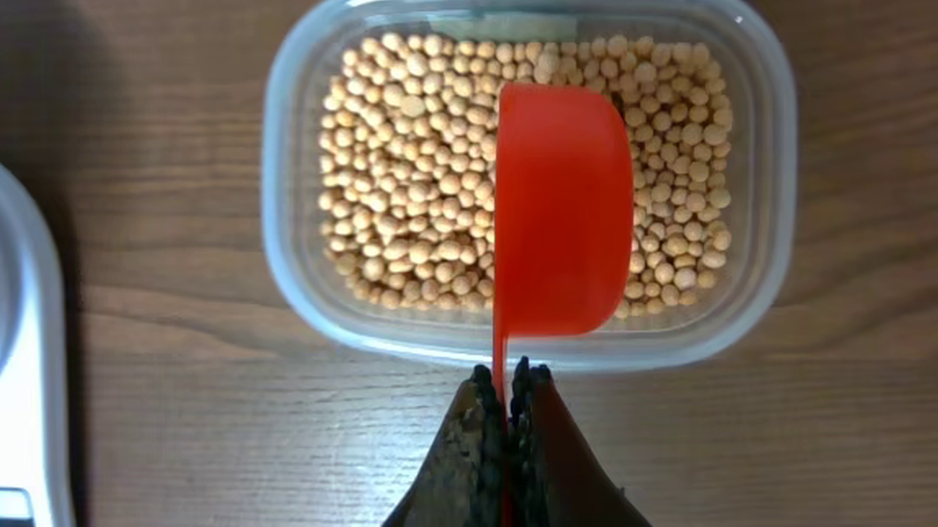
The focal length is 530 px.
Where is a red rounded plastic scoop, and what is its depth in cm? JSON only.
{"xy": [563, 149], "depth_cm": 10.0}
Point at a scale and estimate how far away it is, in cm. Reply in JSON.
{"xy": [22, 472], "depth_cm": 23.4}
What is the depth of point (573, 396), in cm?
23.1
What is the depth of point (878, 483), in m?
0.219
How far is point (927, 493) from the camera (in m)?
0.217
